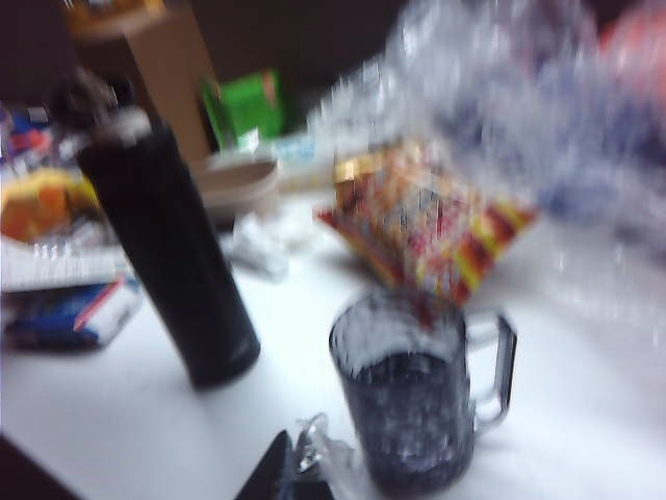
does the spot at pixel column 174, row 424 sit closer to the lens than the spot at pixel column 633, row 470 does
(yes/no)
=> no
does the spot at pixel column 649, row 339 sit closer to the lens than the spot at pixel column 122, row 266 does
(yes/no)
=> yes
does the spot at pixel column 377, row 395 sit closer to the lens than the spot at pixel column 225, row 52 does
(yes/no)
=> yes
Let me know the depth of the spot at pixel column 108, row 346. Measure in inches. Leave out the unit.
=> 18.4
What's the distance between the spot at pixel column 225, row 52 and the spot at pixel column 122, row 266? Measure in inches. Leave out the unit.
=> 20.2
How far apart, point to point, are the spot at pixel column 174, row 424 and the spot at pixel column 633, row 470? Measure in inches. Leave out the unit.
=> 12.2
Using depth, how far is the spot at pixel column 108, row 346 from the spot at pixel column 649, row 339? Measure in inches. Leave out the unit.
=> 18.4
